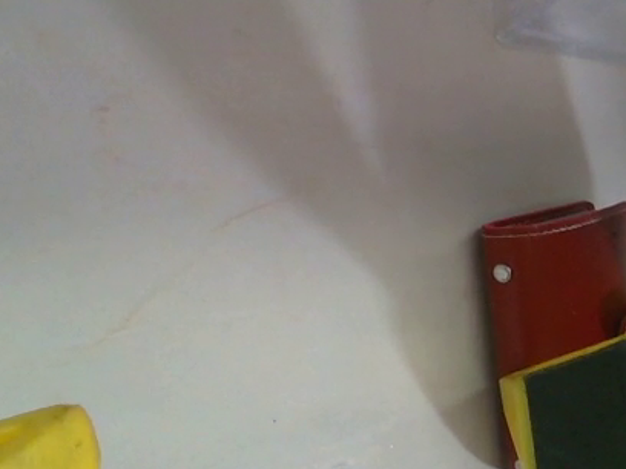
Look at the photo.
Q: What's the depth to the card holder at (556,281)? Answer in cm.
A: The camera is 21 cm from the card holder at (556,281).
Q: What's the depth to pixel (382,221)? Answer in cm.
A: The camera is 20 cm from pixel (382,221).
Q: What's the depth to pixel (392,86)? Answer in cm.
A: The camera is 20 cm from pixel (392,86).
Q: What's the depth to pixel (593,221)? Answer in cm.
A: The camera is 22 cm from pixel (593,221).
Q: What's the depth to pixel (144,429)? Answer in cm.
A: The camera is 17 cm from pixel (144,429).
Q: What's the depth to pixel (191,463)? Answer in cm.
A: The camera is 17 cm from pixel (191,463).
